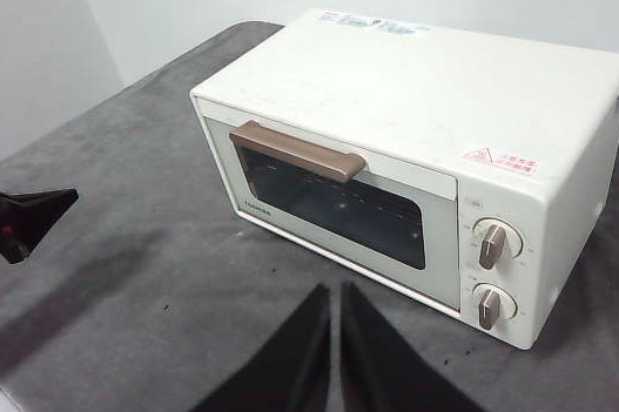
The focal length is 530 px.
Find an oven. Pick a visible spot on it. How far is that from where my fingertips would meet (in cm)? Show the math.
Where the fingertips would meet: pixel (336, 300), depth ≈ 12.3 cm
Oven: pixel (417, 163), depth ≈ 39.7 cm
Ahead = object depth − fingertip depth = 39.7 − 12.3 = 27.4 cm
Right of the fingertips ≈ 6.3 cm
Down from the fingertips ≈ -3.7 cm
Straight-line distance = √(ahead² + right² + down²) = √(27.4² + 6.3² + (-3.7)²) = 28.4 cm
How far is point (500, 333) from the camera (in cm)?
45.8
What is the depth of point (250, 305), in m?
0.57
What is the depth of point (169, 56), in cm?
149.2
